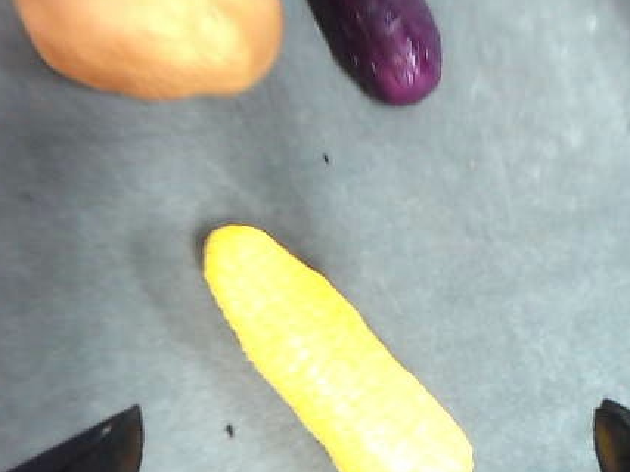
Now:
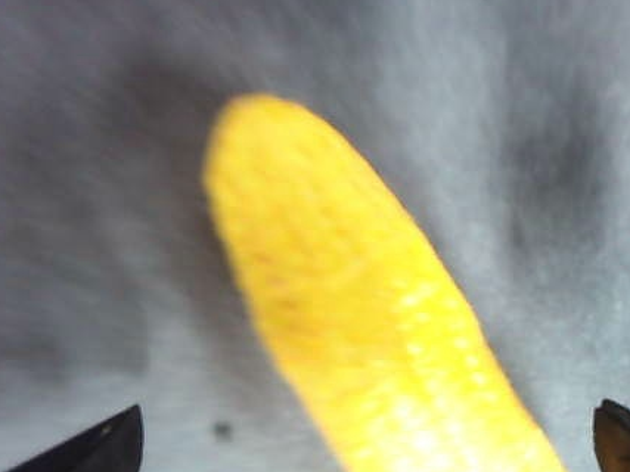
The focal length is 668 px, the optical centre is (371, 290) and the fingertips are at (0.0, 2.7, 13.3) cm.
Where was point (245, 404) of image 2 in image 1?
[240, 411]
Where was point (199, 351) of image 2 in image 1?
[208, 382]
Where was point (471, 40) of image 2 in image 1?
[326, 188]
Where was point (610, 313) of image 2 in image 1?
[443, 326]
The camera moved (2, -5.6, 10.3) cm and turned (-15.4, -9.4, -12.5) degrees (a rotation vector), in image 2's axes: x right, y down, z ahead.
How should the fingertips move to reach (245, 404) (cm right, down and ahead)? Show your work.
In image 1: (240, 411)
Lens distortion: small
Without the rotation = (240, 411) rotated by (15.4, 9.4, 12.5) degrees = (349, 212)
Disparity in y = 212 − 404 = -192 px
Pixels from centre = 212 − 290 = -78 px
Depth = (focal length × move down − pixels from centre × move ahead) / disparity = (668 × (-5.6) − (-78) × 10.3) / (-192) = (-3740.8 − (-803.4)) / (-192) = -2937.4 / (-192) = 15.3 cm
Right of the camera = (x − centre x) × depth / focal length = (245 − 371) × 15.3 / 668 = -2.9 cm
Down from the camera = (y − centre y) × depth / focal length = (404 − 290) × 15.3 / 668 = 2.6 cm
Offset = (right, down, depth) − fingertips = (-2.9, 2.6, 15.3) − (0.0, 2.7, 13.3) = (-2.9, -0.1, 2.0) cm
Between the fingers? no
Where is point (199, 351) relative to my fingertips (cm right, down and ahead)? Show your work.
In image 1: (208, 382)
Lens distortion: small
Without the rotation = (208, 382) rotated by (15.4, 9.4, 12.5) degrees = (324, 177)
Disparity in y = 177 − 351 = -174 px
Pixels from centre = 177 − 290 = -113 px
Depth = (focal length × move down − pixels from centre × move ahead) / disparity = (668 × (-5.6) − (-113) × 10.3) / (-174) = (-3740.8 − (-1163.9)) / (-174) = -2576.9 / (-174) = 14.8 cm
Right of the camera = (x − centre x) × depth / focal length = (199 − 371) × 14.8 / 668 = -3.8 cm
Down from the camera = (y − centre y) × depth / focal length = (351 − 290) × 14.8 / 668 = 1.4 cm
Offset = (right, down, depth) − fingertips = (-3.8, 1.4, 14.8) − (0.0, 2.7, 13.3) = (-3.8, -1.3, 1.5) cm
Between the fingers? no
